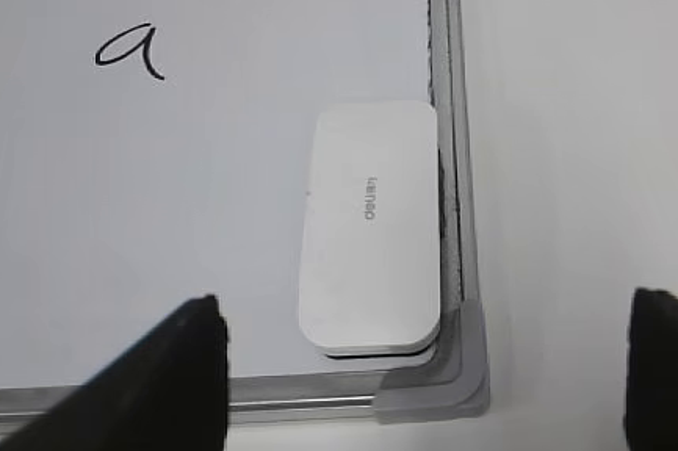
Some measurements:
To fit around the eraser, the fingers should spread 6 centimeters.
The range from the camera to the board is 40 centimeters.
